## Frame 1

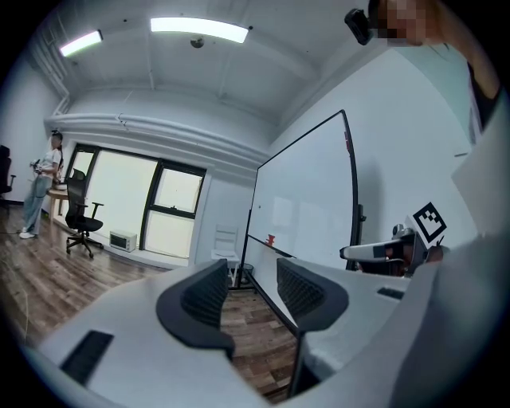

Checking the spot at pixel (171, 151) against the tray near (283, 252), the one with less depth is the tray near (283, 252).
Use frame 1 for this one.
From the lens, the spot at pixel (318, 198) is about 2 ft away.
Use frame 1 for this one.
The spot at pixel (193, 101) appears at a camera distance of 6 ft.
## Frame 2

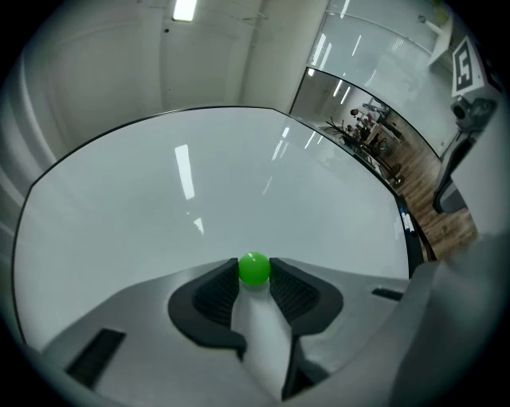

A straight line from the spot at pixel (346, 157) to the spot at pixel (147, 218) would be 2 ft long.
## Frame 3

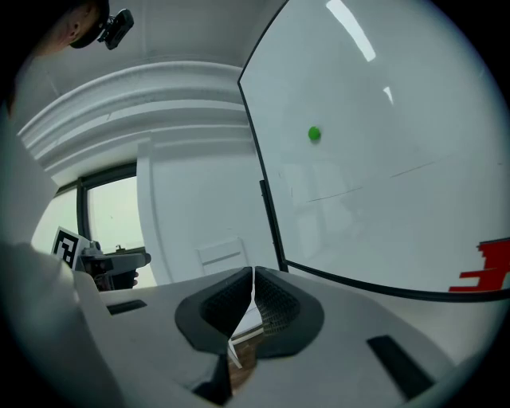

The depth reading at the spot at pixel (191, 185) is 3 ft.
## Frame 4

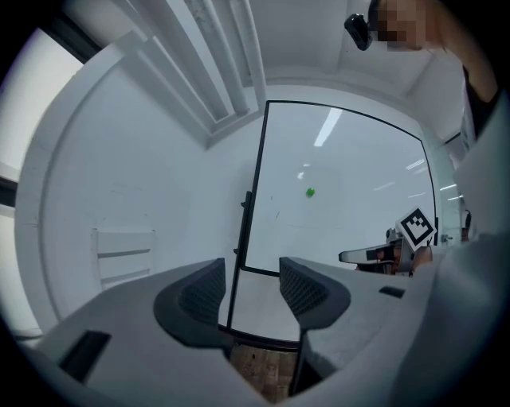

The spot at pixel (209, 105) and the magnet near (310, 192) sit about 4 ft from each other.
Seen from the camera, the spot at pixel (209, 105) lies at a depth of 3 ft.
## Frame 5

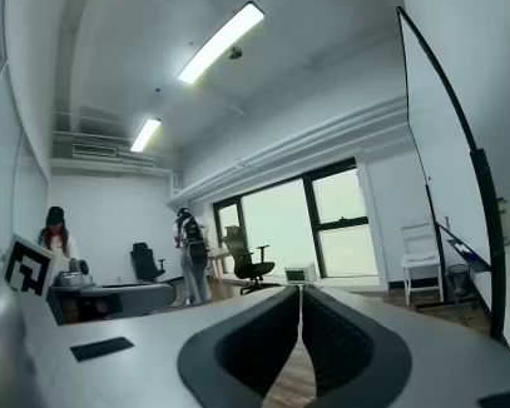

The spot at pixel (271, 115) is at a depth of 10 ft.
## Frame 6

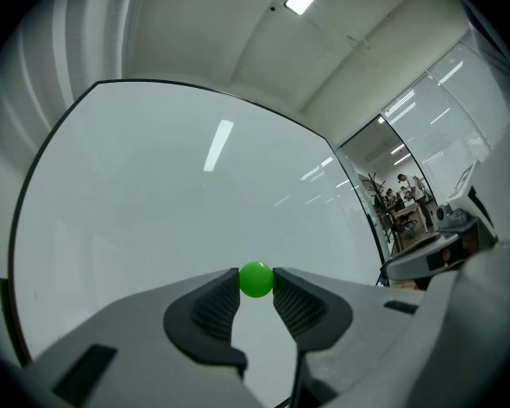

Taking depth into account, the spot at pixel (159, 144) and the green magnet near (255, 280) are 1 ft apart.
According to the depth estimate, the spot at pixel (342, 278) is 1 ft from the camera.
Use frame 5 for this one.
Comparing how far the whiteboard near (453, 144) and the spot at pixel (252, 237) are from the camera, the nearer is the whiteboard near (453, 144).
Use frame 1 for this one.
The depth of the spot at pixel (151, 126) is 4 ft.
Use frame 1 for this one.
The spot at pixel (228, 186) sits 7 ft from the camera.
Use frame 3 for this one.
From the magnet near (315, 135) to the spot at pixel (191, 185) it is 3 ft.
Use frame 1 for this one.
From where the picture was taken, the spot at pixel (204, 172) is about 7 ft away.
